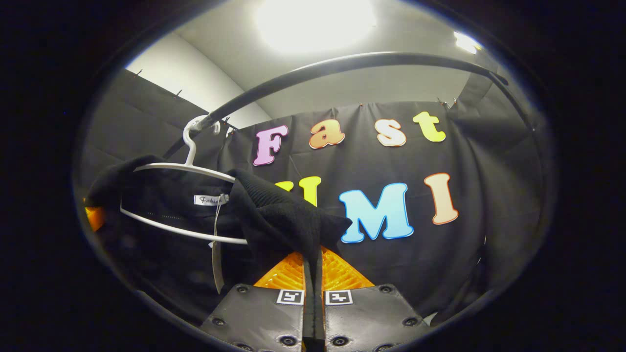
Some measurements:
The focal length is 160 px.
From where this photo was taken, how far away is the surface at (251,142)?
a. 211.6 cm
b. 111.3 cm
b. 111.3 cm

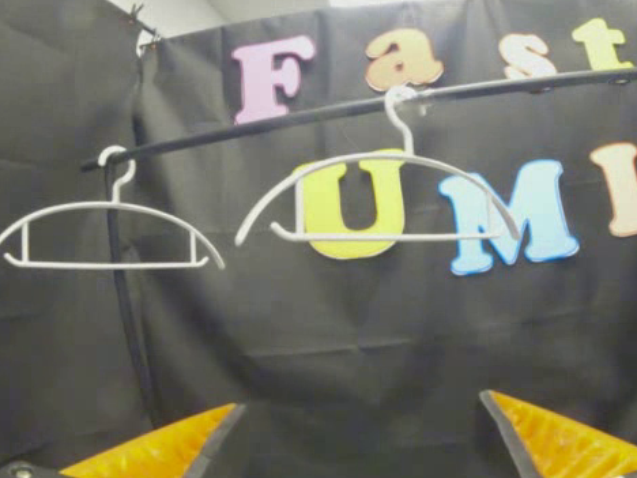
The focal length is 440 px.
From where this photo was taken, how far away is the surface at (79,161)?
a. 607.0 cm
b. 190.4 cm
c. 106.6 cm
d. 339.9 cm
c. 106.6 cm

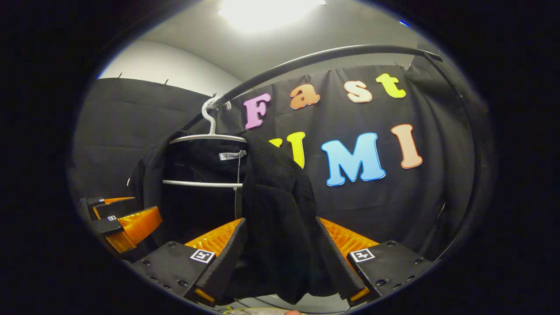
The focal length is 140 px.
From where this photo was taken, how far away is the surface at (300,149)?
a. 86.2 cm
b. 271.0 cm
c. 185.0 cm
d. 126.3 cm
a. 86.2 cm

